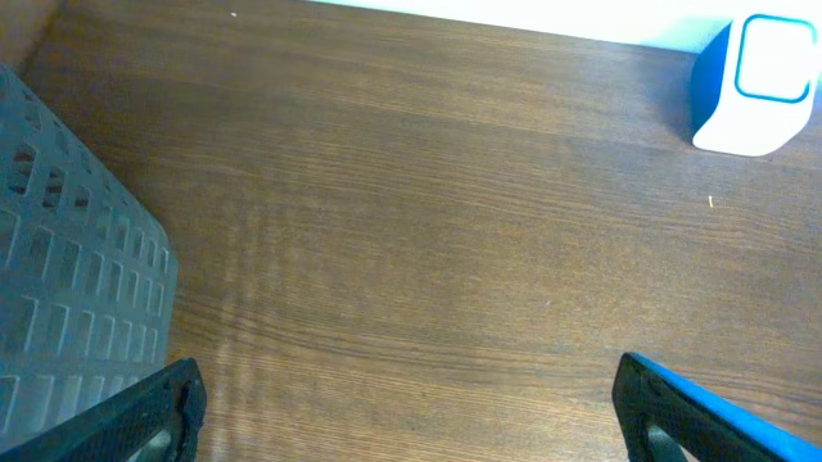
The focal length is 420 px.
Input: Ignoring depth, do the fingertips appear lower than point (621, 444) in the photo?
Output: No.
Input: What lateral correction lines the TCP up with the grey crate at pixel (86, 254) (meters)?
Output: Left: 0.207 m.
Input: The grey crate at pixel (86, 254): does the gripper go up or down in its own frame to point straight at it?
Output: Down.
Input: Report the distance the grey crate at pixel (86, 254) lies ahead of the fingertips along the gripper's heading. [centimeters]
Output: About 15.8 cm.
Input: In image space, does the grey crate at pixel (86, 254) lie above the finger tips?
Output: Yes.
